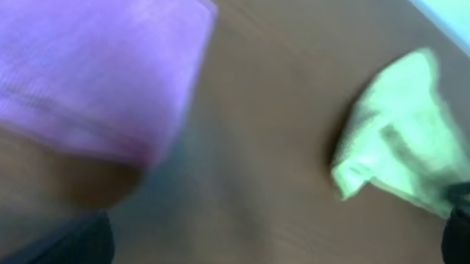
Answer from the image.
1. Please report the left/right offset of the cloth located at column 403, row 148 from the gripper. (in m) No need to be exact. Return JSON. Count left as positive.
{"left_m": -0.14}
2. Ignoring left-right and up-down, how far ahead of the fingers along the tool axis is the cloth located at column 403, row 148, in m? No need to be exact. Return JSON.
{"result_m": 0.25}
